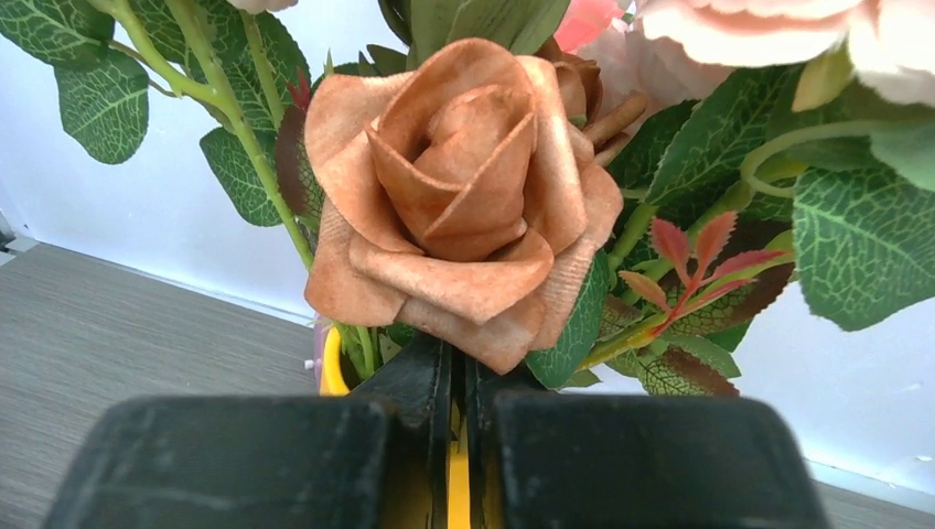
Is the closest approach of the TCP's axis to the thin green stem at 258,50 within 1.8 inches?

no

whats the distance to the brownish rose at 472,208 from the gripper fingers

About 78 millimetres straight-line.

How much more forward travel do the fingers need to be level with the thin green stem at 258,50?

Roughly 32 millimetres ahead of the tips.

